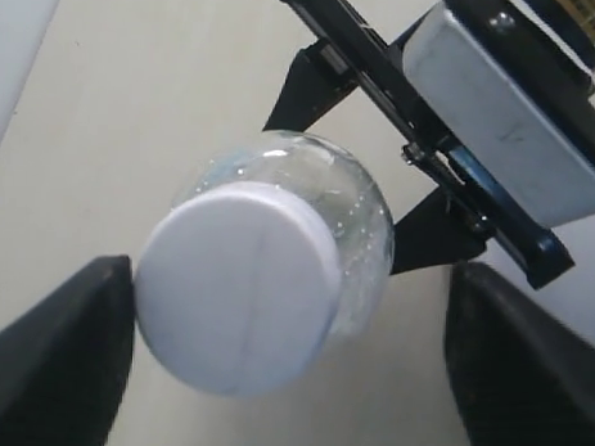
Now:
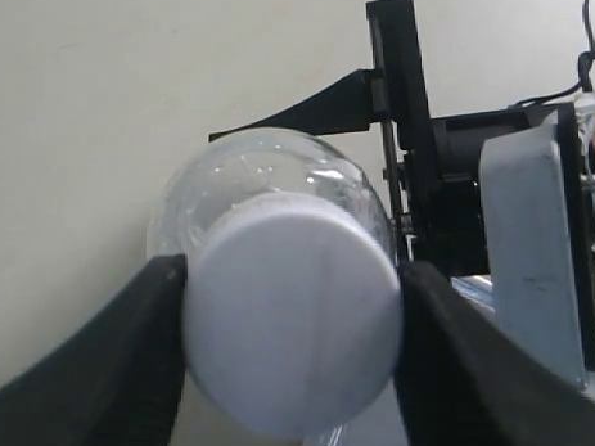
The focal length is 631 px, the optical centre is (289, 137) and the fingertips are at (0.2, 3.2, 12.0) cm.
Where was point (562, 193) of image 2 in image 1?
[478, 48]
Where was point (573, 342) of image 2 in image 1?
[577, 167]
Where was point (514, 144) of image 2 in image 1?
[420, 33]
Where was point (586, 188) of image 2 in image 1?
[502, 29]
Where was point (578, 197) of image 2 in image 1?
[498, 41]
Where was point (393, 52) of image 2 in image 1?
[323, 17]
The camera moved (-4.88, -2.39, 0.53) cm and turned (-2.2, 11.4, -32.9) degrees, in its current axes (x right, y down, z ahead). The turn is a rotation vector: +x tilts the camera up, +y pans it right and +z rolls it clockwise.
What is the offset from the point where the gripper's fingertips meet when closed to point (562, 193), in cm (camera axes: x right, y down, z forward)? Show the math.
Match in image 1: (478, 48)
Lens distortion: small
Without the rotation = (478, 48) rotated by (2.2, -11.4, 32.9) degrees = (378, 107)
Shift in x = 378 - 562 = -184 px
Pixels from centre = 378 - 289 = 89 px
Depth = (focal length * move right - pixels from centre * move ahead) / shift = (631 * (-4.88) - 89 * 0.53) / (-184) = (-3079.28 - 47.17) / (-184) = -3126.45 / (-184) = 17.0 cm
Right of the camera = (x - centre x) * depth / focal length = (562 - 289) * 17.0 / 631 = 7.4 cm
Down from the camera = (y - centre y) * depth / focal length = (193 - 137) * 17.0 / 631 = 1.5 cm
From the fingertips = (right, down, depth) - fingertips = (7.4, 1.5, 17.0) - (0.2, 3.2, 12.0) = (7.2, -1.7, 5.0) cm
Between the fingers? no
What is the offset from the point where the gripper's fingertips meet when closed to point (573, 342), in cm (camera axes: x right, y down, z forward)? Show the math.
Match in image 1: (577, 167)
Lens distortion: small
Without the rotation = (577, 167) rotated by (2.2, -11.4, 32.9) degrees = (391, 251)
Shift in x = 391 - 573 = -182 px
Pixels from centre = 391 - 289 = 102 px
Depth = (focal length * move right - pixels from centre * move ahead) / shift = (631 * (-4.88) - 102 * 0.53) / (-182) = (-3079.28 - 54.06) / (-182) = -3133.34 / (-182) = 17.2 cm
Right of the camera ~ 7.6 cm
Down from the camera ~ 5.5 cm
From the fingertips = (right, down, depth) - fingertips = (7.6, 5.5, 17.2) - (0.2, 3.2, 12.0) = (7.4, 2.3, 5.2) cm
Between the fingers? no
